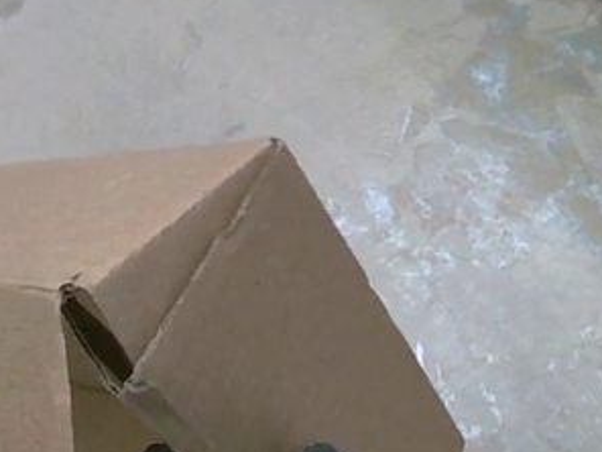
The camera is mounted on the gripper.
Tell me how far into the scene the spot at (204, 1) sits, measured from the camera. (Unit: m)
It's about 0.437 m away.
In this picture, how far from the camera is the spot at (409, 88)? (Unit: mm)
371 mm from the camera.
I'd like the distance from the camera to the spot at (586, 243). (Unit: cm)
About 30.9 cm from the camera.
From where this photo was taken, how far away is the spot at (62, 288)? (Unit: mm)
121 mm, roughly.
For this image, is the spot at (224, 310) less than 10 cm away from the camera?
nope
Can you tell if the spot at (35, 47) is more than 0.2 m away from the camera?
yep
